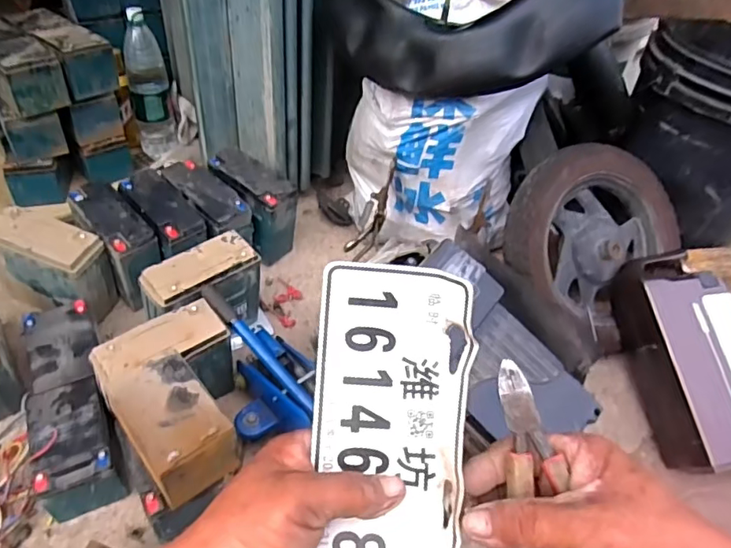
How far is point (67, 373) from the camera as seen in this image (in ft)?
2.531

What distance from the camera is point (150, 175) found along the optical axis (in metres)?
0.969

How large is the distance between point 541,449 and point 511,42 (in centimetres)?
64.9

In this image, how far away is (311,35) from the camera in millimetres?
1030

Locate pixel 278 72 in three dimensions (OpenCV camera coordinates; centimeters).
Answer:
(-16.6, -38.2, 102.4)

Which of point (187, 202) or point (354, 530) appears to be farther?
point (187, 202)

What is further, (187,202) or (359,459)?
(187,202)

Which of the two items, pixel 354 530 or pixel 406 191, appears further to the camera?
pixel 406 191

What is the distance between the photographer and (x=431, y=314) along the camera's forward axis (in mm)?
330

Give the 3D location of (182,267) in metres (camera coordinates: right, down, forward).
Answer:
(-0.283, -0.010, 0.823)

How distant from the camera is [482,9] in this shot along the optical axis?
2.832 ft

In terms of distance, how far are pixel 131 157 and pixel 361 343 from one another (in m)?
1.129

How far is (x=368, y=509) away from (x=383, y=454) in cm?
3.7

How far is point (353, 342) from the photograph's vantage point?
1.074 ft

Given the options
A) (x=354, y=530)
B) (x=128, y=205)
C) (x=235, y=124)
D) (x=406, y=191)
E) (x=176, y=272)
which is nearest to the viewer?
(x=354, y=530)

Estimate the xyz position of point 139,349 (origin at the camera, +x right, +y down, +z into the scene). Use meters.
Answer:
(-0.314, 0.104, 0.734)

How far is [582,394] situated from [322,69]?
765 mm

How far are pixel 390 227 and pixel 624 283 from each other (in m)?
0.434

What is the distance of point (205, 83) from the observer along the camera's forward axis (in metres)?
1.085

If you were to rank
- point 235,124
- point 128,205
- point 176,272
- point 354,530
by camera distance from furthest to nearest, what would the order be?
point 235,124 → point 128,205 → point 176,272 → point 354,530

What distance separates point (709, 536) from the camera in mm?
277

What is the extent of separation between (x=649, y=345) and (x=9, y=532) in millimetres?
982

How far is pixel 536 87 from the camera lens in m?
0.977
